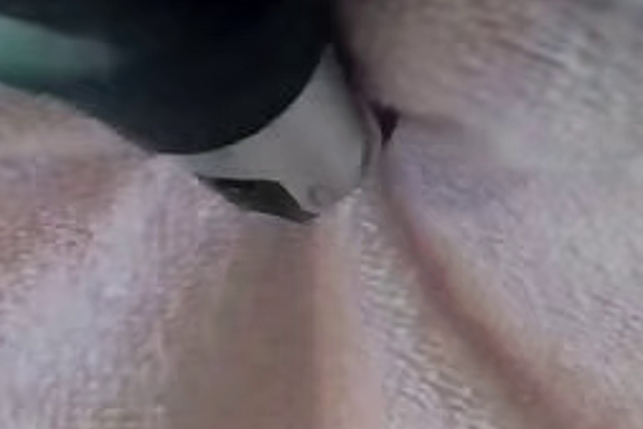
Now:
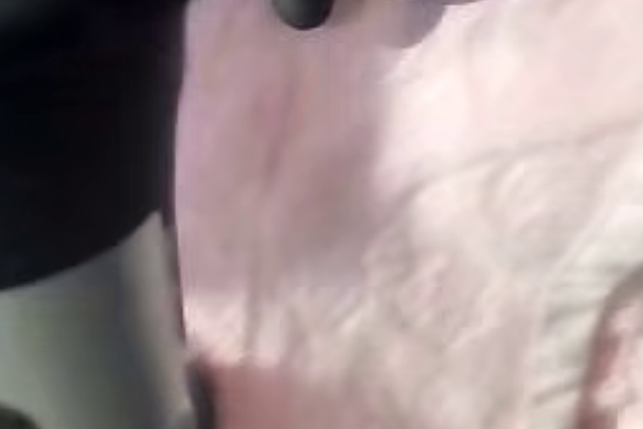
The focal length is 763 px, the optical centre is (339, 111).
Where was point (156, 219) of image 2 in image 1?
on the gripper
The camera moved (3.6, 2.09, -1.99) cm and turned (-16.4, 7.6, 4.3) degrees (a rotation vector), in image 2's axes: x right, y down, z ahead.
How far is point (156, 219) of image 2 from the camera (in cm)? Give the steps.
In image 1: it moves with the camera, so can't triangulate
Depth by eye ≈ 6.7 cm
